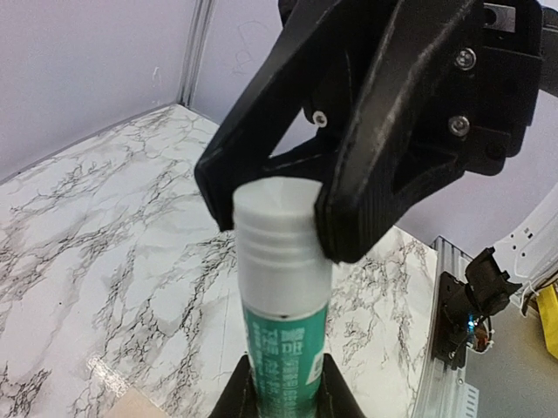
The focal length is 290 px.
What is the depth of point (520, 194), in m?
0.482
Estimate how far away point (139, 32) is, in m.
0.473
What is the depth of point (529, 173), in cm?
45.2
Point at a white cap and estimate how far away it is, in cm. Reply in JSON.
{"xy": [283, 266], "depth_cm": 4.8}
